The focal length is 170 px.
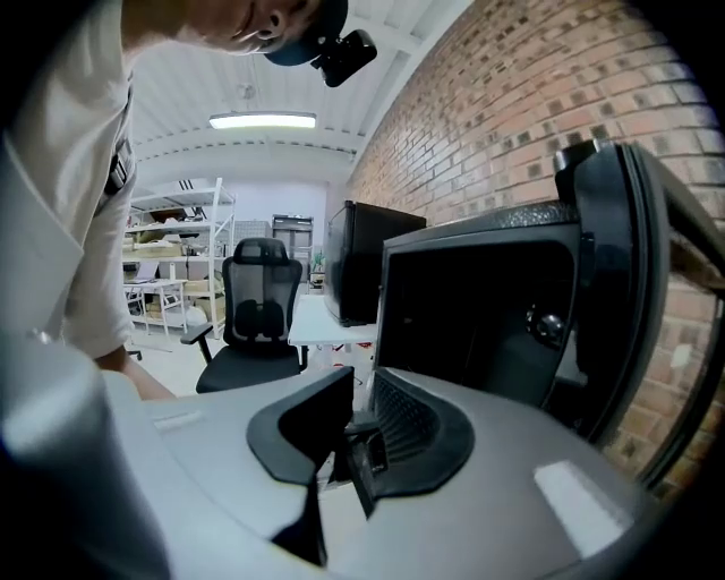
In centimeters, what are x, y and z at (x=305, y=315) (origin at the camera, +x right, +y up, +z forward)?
(-26.4, -13.9, 74.0)

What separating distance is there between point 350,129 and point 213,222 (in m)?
2.078

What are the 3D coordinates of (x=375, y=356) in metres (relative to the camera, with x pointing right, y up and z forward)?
(0.028, -0.176, 0.400)

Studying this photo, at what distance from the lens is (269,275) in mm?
958

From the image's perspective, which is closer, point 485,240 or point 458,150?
point 485,240

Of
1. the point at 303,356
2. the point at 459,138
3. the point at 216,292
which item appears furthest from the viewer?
the point at 216,292

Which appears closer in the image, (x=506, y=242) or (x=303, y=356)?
(x=506, y=242)

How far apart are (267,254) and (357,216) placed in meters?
0.664

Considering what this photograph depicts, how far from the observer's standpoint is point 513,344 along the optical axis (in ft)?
1.052

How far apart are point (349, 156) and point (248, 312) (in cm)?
264.1

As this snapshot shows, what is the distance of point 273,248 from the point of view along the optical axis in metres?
0.958

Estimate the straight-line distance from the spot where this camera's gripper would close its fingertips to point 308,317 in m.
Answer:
0.658

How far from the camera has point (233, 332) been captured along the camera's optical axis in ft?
2.894

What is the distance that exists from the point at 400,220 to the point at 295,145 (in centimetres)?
264.0

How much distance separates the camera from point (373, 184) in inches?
57.40

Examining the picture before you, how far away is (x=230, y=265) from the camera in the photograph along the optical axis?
0.870m

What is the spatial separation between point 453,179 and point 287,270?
0.991m

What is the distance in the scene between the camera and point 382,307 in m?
0.368

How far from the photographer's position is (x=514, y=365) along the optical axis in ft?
1.010

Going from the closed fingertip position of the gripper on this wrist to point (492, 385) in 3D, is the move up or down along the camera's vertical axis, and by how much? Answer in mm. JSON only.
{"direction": "down", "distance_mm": 221}

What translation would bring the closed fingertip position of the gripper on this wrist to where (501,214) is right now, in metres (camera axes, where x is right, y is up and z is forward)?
(0.131, 0.116, 0.017)

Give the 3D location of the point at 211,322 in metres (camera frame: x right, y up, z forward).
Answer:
(-1.865, -0.461, 1.655)

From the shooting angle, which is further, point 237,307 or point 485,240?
point 237,307

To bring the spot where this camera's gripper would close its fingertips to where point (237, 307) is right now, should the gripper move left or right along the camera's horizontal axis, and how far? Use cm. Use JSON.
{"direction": "left", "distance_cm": 75.6}

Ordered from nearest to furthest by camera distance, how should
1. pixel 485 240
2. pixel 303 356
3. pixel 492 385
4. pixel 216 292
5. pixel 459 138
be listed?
pixel 485 240 → pixel 492 385 → pixel 459 138 → pixel 303 356 → pixel 216 292

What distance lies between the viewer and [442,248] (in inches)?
8.06

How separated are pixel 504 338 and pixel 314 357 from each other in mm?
935
